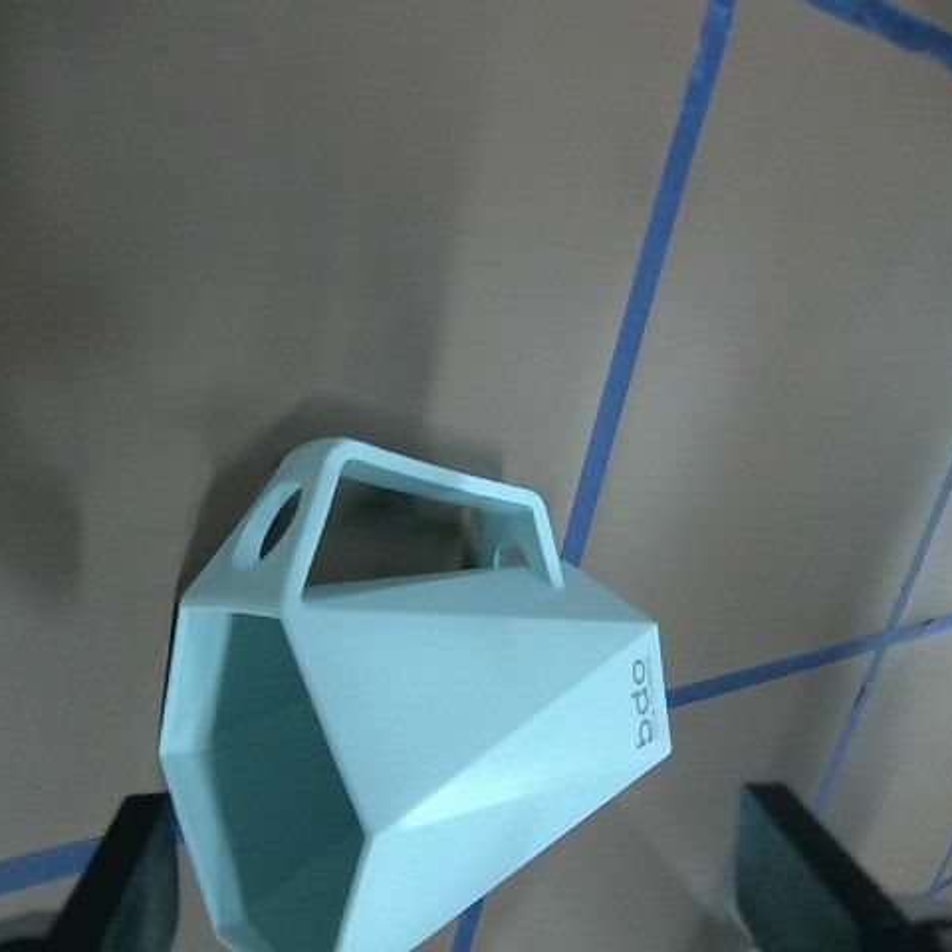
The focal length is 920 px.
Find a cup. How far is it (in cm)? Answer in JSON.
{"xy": [415, 754], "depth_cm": 17.0}
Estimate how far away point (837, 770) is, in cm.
47.5
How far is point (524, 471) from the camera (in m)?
0.259
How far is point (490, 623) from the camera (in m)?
0.202
